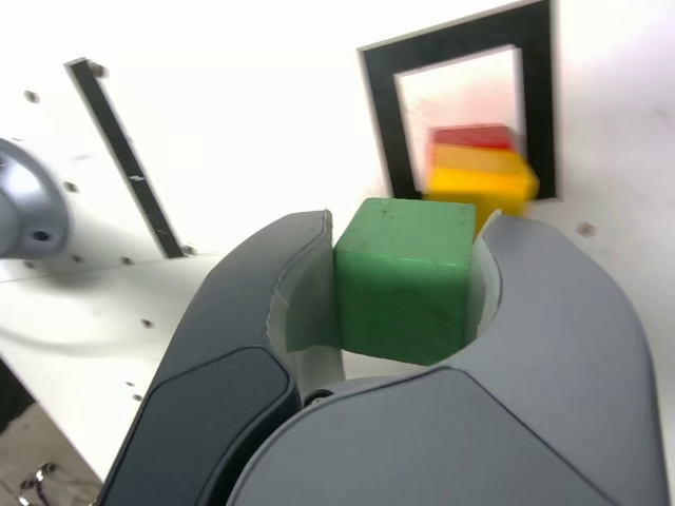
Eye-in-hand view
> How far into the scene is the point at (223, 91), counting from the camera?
Approximately 25.4 centimetres.
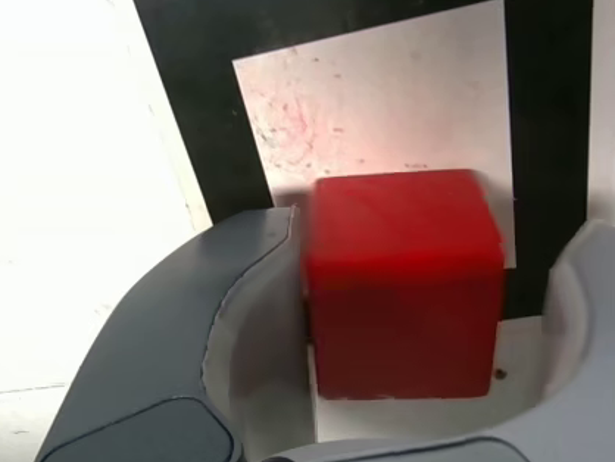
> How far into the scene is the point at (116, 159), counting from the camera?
Approximately 15.0 centimetres.
